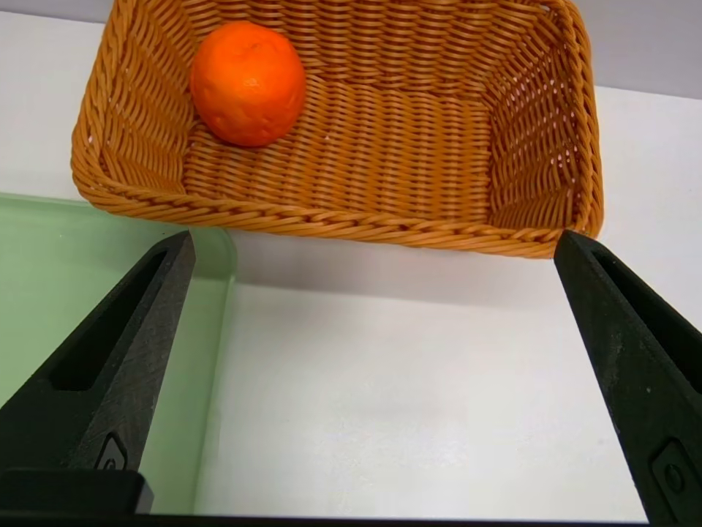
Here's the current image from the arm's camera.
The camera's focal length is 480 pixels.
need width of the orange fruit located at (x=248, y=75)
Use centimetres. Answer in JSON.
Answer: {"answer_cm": 7.1}
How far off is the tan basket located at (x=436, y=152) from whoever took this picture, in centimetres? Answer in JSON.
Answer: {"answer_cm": 35.6}
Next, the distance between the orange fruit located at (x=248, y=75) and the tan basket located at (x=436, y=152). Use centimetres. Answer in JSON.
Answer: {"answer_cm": 15.1}
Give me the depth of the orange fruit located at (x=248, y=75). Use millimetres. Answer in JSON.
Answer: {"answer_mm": 281}
